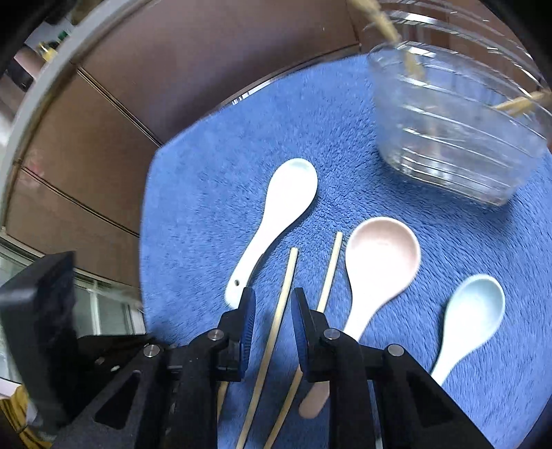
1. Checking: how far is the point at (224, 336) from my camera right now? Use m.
0.076 meters
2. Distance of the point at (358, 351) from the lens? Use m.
0.064 meters
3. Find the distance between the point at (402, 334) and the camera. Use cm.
11.7 centimeters
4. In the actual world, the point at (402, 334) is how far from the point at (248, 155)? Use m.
0.231 meters
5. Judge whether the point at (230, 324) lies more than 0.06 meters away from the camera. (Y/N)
Y
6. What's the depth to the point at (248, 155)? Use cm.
23.0 centimeters
